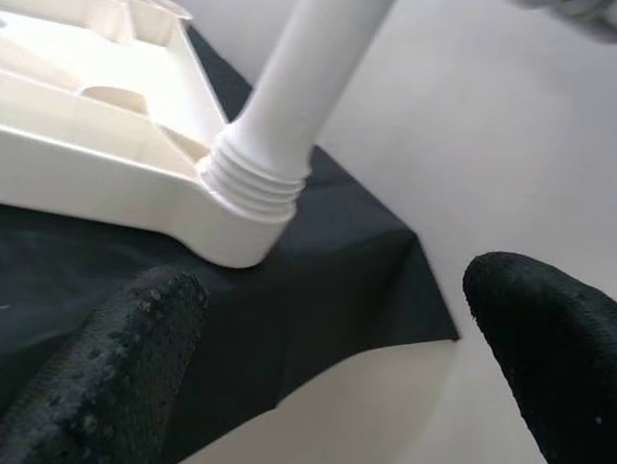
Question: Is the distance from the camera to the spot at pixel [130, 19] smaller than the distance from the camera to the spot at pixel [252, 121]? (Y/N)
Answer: N

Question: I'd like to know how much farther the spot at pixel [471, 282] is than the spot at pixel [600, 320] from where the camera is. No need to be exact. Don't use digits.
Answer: three centimetres

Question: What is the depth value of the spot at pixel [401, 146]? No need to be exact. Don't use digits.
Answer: forty-seven centimetres

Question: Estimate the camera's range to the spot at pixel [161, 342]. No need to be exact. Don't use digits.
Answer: seven centimetres

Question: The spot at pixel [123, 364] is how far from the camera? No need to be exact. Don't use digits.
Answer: six centimetres

